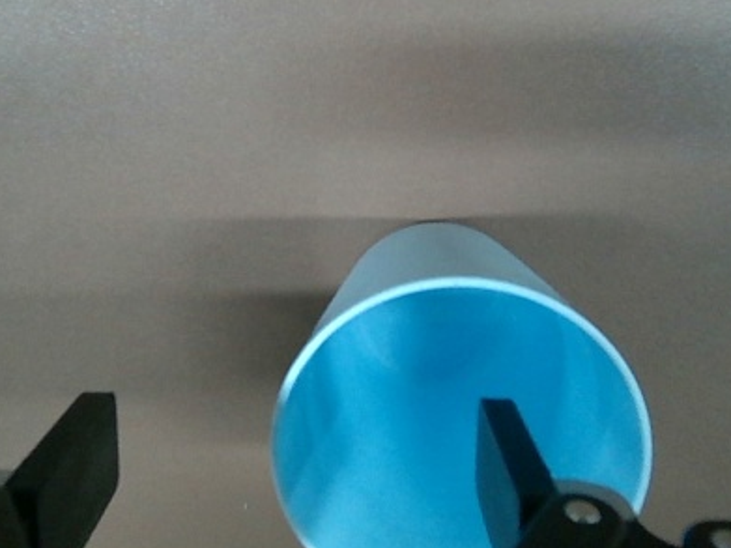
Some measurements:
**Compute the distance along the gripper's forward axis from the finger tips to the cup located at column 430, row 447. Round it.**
approximately 4 centimetres

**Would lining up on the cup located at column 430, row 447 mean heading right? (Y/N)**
Y

